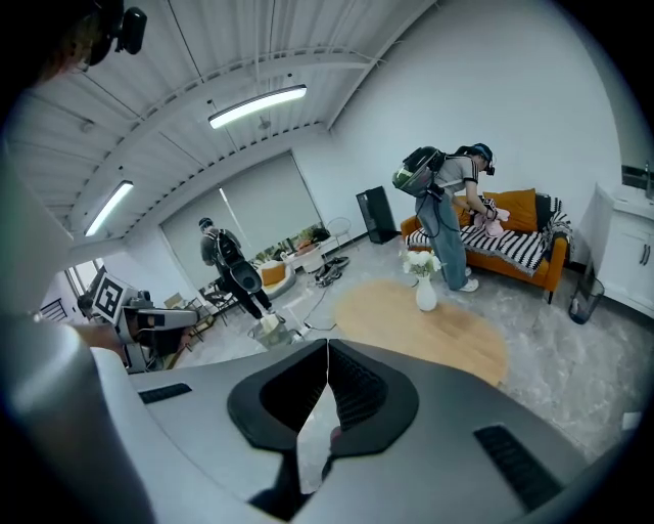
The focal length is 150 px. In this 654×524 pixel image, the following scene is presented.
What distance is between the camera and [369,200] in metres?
2.612

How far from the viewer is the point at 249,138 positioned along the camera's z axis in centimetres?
224.2

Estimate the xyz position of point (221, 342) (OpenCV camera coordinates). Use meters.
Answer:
(-1.715, 1.247, 2.027)

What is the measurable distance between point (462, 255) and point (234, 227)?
12.276 ft

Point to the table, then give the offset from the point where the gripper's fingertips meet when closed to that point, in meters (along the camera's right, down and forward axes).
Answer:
(433, 330), offset (0.474, 0.238, 0.470)

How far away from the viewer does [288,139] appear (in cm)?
272.4

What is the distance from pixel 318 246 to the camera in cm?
330.0

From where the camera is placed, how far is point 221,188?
270.1 cm

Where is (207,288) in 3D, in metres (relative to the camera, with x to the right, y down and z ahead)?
(-2.805, 0.552, 3.045)

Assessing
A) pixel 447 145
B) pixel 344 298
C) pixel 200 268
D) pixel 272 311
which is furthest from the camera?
pixel 200 268

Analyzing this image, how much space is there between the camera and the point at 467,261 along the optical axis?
118.0cm

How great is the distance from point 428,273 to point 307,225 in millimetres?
3190

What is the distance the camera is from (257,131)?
213.3 cm

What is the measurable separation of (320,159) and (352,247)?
212.2 cm

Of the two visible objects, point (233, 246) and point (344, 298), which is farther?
point (233, 246)

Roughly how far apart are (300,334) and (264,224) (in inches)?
101.12

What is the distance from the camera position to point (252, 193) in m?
2.958

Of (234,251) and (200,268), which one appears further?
(200,268)
